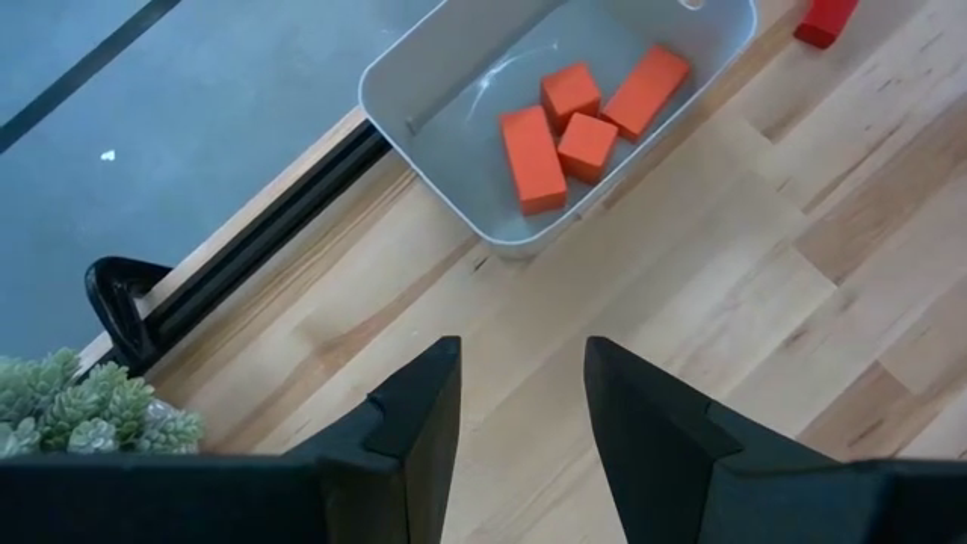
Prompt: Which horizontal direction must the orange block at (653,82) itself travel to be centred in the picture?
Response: left

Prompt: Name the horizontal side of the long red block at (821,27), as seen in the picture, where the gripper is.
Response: left

